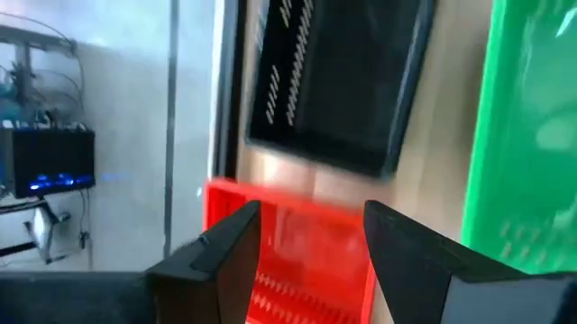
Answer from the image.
Which way is the red basket near [297, 261] from the fingertips, left or right, and how far (millimetres)?
=> left: 3 mm
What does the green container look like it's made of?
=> Plastic, by the look of it.
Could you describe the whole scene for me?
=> The view looks down past two dark gripper fingers at a light wood-coloured surface holding a black, a red and a green container, all of which look empty. To the left is a pale grey floor, with a dark box glowing blue and some cables near a metal frame. The picture is rather blurry.
Using the camera on my hand, how far up or down is the red basket near [297, 261] from where I point (millimetres)?
=> down: 139 mm
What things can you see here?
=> I can see a black tray, a red basket, a green basket, two dark gripper fingers, and a dark box with a blue glow off to the left.
After going 200 mm forward, am I still short of the red basket near [297, 261]? Answer yes or no.
=> no
